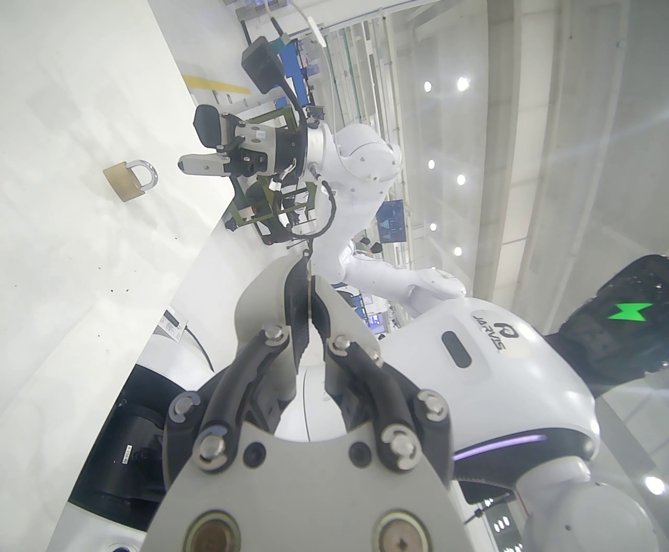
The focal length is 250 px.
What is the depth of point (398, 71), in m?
4.432
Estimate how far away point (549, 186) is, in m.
3.216
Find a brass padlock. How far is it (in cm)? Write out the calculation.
Location: (125, 182)
Edge pixels: (125, 162), (139, 196)
Apparent size = √((139 - 125)² + (196 - 162)²) = 37 px
Real size ≈ 4.6 cm
Distance from the camera = focal length × real size / apparent size = 250 × 4.6 / 37 = 31.1 cm
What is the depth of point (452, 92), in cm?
381.5
